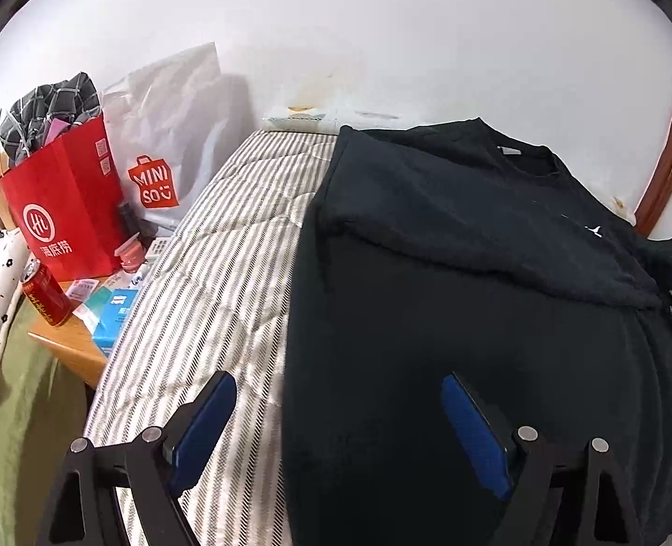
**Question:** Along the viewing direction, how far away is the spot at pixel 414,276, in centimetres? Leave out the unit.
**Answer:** 21.4

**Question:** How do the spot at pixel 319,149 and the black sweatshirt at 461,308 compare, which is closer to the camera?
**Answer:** black sweatshirt at 461,308

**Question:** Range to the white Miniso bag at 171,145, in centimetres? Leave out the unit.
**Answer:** 35.7

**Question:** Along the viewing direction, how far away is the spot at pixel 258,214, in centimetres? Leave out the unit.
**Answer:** 26.5

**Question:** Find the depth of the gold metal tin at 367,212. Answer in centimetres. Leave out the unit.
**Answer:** Not in the image

